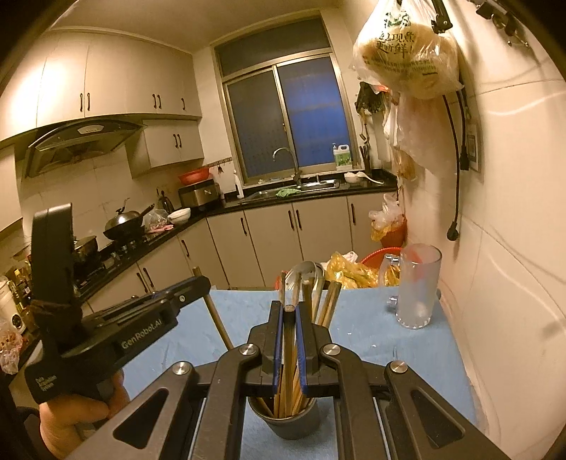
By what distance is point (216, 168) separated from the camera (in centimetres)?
201.3

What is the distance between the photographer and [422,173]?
0.713 metres

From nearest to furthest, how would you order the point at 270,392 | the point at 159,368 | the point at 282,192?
1. the point at 270,392
2. the point at 159,368
3. the point at 282,192

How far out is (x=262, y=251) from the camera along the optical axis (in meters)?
1.662

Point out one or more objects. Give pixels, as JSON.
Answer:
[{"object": "glass mug", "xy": [419, 287]}, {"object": "metal spoon bowl", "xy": [306, 276]}]

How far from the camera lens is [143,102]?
1.072m

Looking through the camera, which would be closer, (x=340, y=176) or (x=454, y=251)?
(x=454, y=251)

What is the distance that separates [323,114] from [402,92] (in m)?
1.532

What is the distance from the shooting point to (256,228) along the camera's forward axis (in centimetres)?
157.7

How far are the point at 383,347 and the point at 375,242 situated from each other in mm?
1161

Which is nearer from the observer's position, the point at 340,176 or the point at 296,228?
the point at 296,228

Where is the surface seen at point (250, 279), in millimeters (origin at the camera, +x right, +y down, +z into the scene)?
(-301, 248, 1824)

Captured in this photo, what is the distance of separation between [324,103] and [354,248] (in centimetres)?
130.7

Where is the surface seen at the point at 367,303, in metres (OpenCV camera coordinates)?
(0.183, 0.120, 0.459)

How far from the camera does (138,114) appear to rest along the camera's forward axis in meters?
1.078

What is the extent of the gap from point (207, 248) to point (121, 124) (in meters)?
1.154

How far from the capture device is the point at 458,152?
0.367 m

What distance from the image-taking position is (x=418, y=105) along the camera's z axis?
39.1 centimetres
